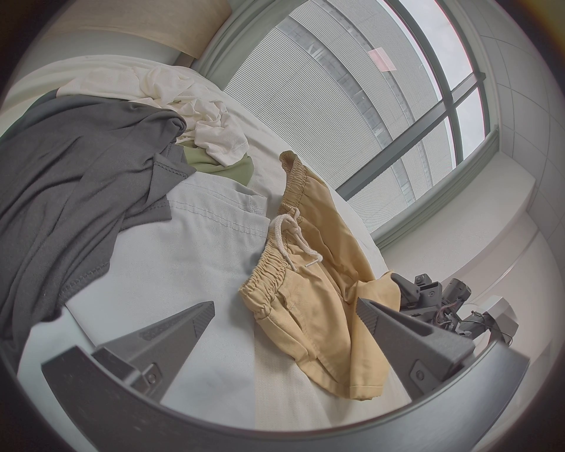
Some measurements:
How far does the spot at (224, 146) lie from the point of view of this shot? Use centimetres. ~21.8 cm
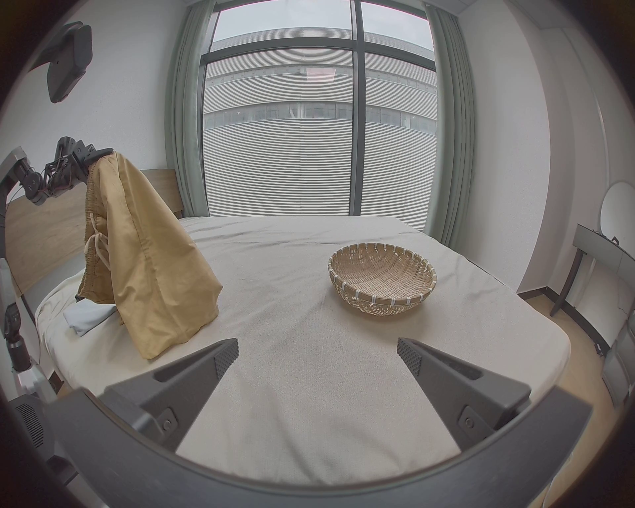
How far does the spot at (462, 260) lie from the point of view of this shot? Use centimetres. ~62.9 cm
